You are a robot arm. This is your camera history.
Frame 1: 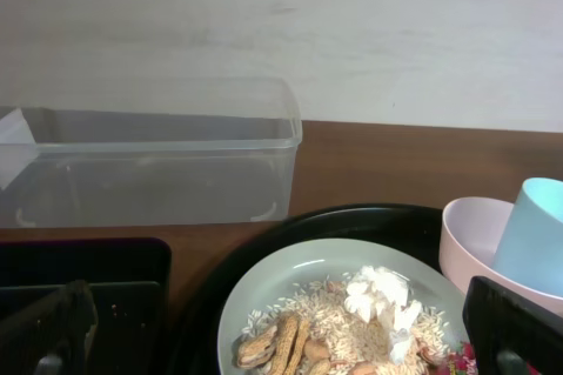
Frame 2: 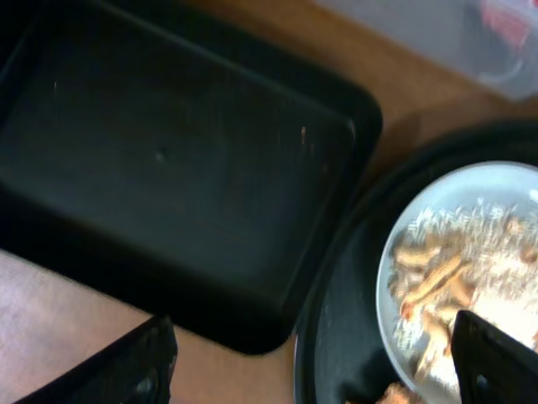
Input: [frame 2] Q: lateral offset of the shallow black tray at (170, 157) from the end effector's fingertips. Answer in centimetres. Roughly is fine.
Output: That's 11 cm left.
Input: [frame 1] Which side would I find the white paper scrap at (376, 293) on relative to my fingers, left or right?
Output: Right, I think.
